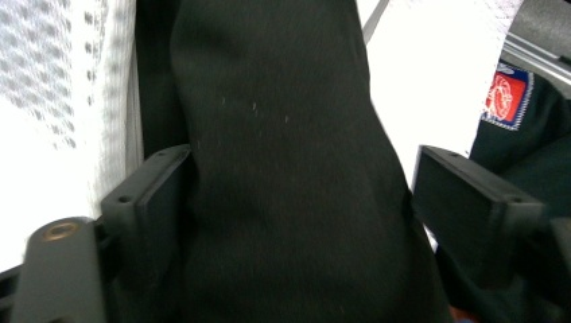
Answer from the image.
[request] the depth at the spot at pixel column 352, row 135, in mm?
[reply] 81 mm
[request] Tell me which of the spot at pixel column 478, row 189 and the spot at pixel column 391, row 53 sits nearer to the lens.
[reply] the spot at pixel column 478, row 189
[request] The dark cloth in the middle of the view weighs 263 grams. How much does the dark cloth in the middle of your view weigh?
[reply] The dark cloth in the middle weighs 263 grams.
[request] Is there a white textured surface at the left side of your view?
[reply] Yes, there is a white textured surface at the left.
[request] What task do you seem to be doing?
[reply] Handling dark fabric items
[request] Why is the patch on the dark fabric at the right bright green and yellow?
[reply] The patch isn't green and yellow; it is red, white and blue.
